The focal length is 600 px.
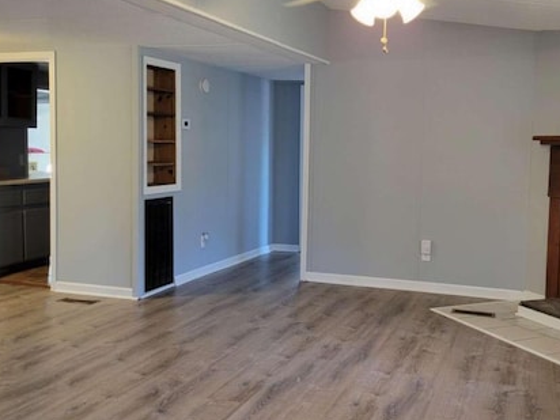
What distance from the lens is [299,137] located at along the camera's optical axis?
7.50 meters

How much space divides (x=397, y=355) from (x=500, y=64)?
280 cm

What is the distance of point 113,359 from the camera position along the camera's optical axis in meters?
3.90

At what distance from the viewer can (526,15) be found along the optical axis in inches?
170

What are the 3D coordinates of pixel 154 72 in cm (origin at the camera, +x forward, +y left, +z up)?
(552, 113, 125)

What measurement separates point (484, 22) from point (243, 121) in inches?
115

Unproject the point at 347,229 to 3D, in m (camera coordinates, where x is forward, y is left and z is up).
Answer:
(5.87, -0.67, -0.19)

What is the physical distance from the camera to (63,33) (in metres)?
4.65

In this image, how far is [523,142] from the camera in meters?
5.11

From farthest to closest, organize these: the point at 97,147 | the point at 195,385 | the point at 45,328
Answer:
1. the point at 97,147
2. the point at 45,328
3. the point at 195,385

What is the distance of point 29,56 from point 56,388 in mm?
3358

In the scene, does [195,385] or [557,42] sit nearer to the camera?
[195,385]

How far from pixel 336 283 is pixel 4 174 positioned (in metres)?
3.64

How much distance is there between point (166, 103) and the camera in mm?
5599

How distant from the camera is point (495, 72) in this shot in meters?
5.15

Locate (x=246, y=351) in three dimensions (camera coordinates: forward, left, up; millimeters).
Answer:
(4037, 214, -933)

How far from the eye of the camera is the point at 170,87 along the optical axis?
18.3ft

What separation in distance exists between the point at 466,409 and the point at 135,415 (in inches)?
67.3

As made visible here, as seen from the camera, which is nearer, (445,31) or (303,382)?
(303,382)

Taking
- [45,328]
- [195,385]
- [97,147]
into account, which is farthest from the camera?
[97,147]

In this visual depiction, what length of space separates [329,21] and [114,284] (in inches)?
123

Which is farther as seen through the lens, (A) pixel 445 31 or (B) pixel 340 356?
(A) pixel 445 31

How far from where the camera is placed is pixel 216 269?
6452 mm
